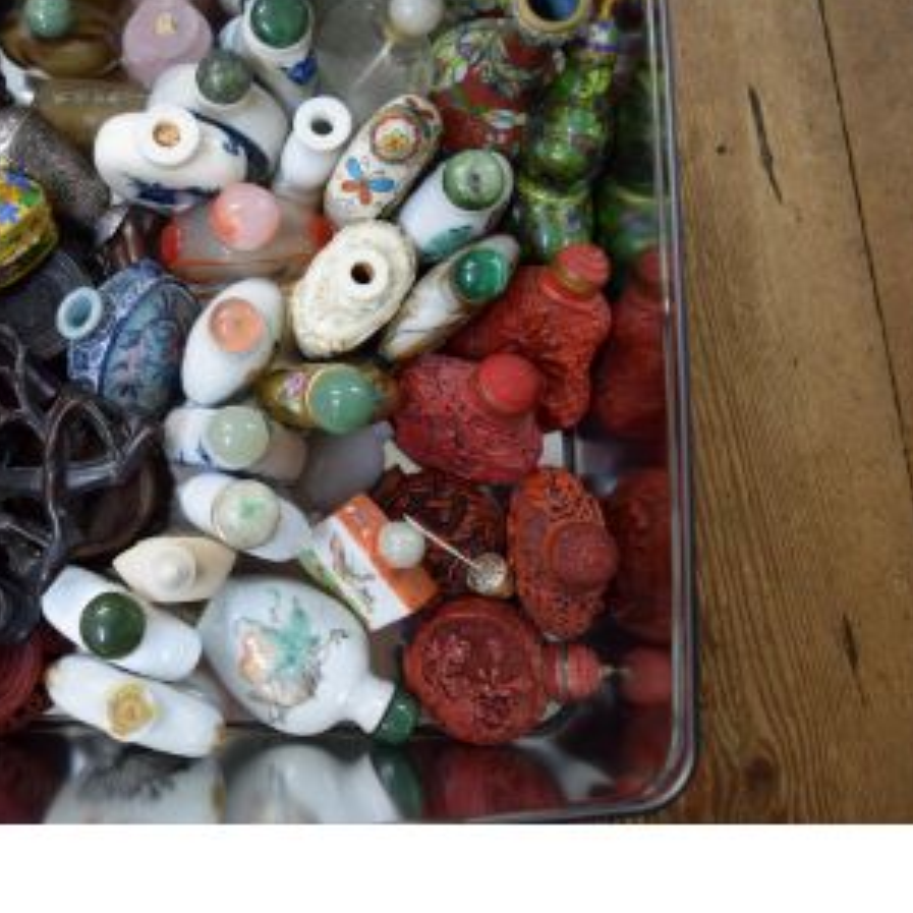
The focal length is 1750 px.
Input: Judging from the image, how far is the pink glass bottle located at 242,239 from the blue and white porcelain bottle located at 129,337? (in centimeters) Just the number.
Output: 4.4
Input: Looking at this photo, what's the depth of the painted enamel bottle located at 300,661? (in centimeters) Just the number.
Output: 49.8
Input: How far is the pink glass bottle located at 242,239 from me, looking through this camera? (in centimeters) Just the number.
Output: 50.7
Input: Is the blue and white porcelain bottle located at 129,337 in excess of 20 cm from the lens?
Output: Yep
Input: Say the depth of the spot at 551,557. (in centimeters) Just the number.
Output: 50.0
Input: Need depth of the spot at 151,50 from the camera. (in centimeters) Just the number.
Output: 53.9
